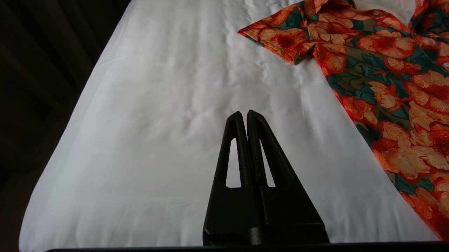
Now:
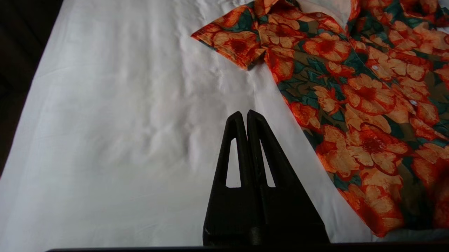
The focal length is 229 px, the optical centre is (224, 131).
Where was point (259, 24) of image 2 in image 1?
[309, 23]
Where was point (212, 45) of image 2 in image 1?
[258, 40]
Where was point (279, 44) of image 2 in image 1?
[329, 41]
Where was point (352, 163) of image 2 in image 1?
[420, 165]
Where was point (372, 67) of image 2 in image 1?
[444, 64]
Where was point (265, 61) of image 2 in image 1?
[314, 56]
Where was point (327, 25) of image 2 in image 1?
[386, 23]
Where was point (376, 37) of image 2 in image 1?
[447, 34]
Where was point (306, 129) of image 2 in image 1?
[359, 123]
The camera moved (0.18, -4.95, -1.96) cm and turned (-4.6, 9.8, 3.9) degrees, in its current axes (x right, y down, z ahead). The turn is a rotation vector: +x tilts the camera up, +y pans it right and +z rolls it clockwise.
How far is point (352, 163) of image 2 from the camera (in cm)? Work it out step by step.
Same point in image 1: (420, 165)
Lens distortion: small
With the camera's turn undone = (420, 165) rotated by (4.6, -9.8, -3.9) degrees = (360, 133)
Shift in y = 133 - 163 = -30 px
Pixels from centre = 133 - 131 = 2 px
Depth = (focal length * move down - pixels from centre * move ahead) / shift = (229 * (-4.95) - 2 * (-1.96)) / (-30) = (-1133.55 - (-3.92)) / (-30) = -1129.63 / (-30) = 37.7 cm
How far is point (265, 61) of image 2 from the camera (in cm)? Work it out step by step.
Same point in image 1: (314, 56)
Lens distortion: small
With the camera's turn undone = (314, 56) rotated by (4.6, -9.8, -3.9) degrees = (268, 35)
Shift in y = 35 - 61 = -26 px
Pixels from centre = 35 - 131 = -96 px
Depth = (focal length * move down - pixels from centre * move ahead) / shift = (229 * (-4.95) - (-96) * (-1.96)) / (-26) = (-1133.55 - 188.16) / (-26) = -1321.71 / (-26) = 50.8 cm
